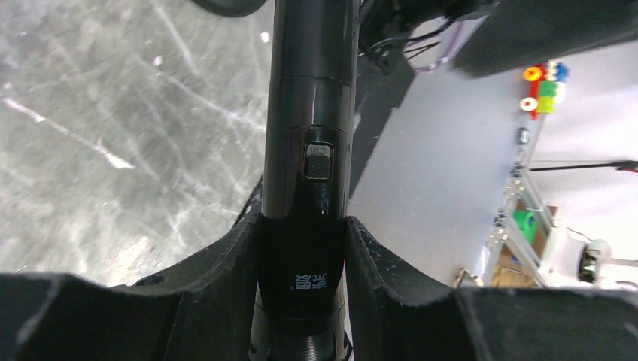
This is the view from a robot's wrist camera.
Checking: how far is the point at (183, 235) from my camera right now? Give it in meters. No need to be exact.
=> Roughly 0.29 meters from the viewpoint.
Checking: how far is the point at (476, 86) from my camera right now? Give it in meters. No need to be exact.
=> Roughly 0.57 meters from the viewpoint.
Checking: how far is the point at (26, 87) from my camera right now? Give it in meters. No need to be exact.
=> Roughly 0.22 meters from the viewpoint.
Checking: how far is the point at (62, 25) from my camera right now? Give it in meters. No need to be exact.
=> Roughly 0.23 meters from the viewpoint.
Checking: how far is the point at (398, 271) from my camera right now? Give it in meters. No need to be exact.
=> Roughly 0.08 meters from the viewpoint.
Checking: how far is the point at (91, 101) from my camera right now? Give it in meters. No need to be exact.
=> Roughly 0.24 meters from the viewpoint.
